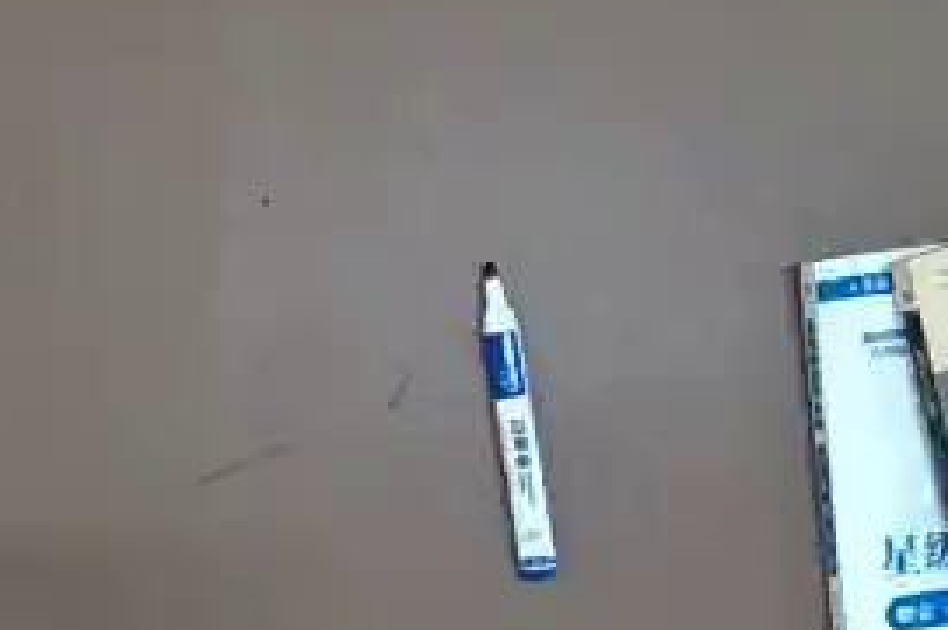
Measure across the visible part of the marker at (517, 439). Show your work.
Actual size ≈ 13.7 cm
Endpoints: (490, 263), (540, 578)
Size in the image = √((540 − 490)² + (578 − 263)²) = 319 px
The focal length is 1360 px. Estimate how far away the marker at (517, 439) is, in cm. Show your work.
Depth = focal length × actual size ÷ size in the image = 1360 × 13.7 ÷ 319 = 58.4 cm
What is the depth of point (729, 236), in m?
0.584
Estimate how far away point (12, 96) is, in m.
0.571
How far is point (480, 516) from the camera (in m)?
0.592
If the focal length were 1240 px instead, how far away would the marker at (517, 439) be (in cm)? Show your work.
Depth = focal length × actual size ÷ size in the image = 1240 × 13.7 ÷ 319 = 53.3 cm
